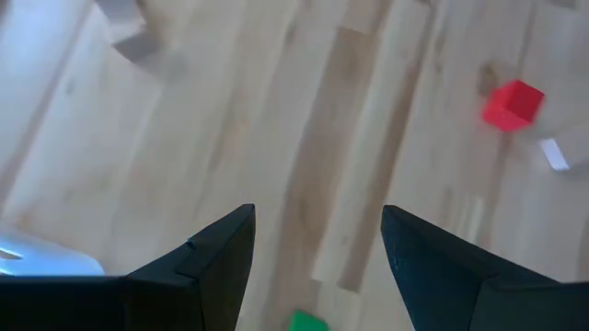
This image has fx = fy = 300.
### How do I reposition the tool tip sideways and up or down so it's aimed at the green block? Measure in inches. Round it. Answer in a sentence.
The lateral and vertical move bringing the gripper in line with the green block is 0 inches to the left and 6 inches down.

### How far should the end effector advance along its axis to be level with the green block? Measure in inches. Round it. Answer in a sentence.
The axial distance from the jaws to the green block is 4 inches.

